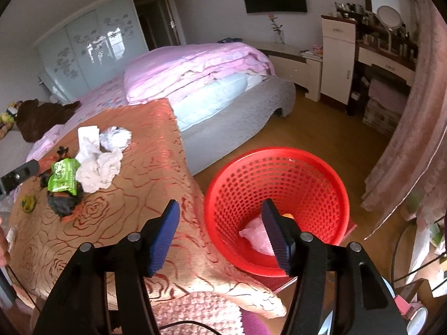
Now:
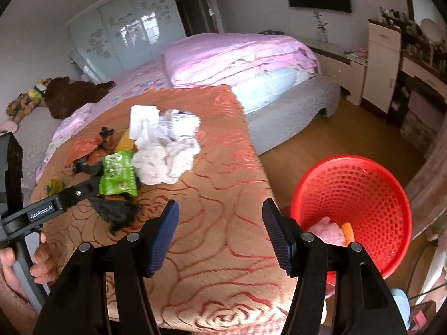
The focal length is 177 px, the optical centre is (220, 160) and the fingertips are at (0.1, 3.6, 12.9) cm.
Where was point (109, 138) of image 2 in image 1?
[64, 155]
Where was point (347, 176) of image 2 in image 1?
[275, 168]
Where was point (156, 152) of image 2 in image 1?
[89, 167]
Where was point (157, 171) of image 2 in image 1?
[94, 181]
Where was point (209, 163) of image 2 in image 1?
[133, 168]
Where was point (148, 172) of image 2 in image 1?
[88, 184]
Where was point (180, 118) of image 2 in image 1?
[114, 133]
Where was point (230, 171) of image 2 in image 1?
[147, 172]
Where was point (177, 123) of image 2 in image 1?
[112, 138]
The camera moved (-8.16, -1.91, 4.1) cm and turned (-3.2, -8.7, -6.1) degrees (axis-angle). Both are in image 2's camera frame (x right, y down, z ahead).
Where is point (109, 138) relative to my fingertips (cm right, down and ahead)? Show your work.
Same point in image 1: (64, 155)
Lens distortion: too large to triangulate
Depth ~ 24.0 cm
Right of the camera ~ -18.0 cm
Down from the camera ~ -3.5 cm
Offset = (right, down, depth) - fingertips = (-18.0, -3.5, 24.0) - (0.1, 3.6, 12.9) = (-18.1, -7.1, 11.1) cm
Would the fingertips close on that exact spot? no
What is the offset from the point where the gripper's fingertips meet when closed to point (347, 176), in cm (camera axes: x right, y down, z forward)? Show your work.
Same point in image 1: (275, 168)
Lens distortion: too large to triangulate
Depth ~ 25.4 cm
Right of the camera ~ 22.5 cm
Down from the camera ~ 2.9 cm
Offset = (right, down, depth) - fingertips = (22.5, 2.9, 25.4) - (0.1, 3.6, 12.9) = (22.4, -0.7, 12.5) cm
Would the fingertips close on that exact spot? no
